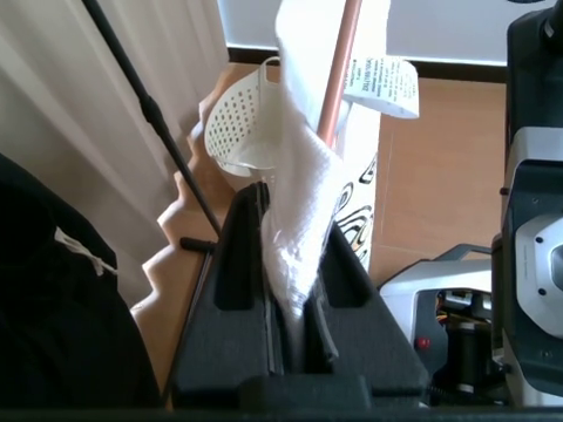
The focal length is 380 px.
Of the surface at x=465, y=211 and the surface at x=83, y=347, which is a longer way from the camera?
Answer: Farther: the surface at x=465, y=211
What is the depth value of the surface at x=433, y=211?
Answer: That's 1.40 m.
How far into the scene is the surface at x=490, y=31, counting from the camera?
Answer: That's 1.41 m.
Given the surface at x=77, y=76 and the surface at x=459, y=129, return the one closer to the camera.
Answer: The surface at x=77, y=76, I think.
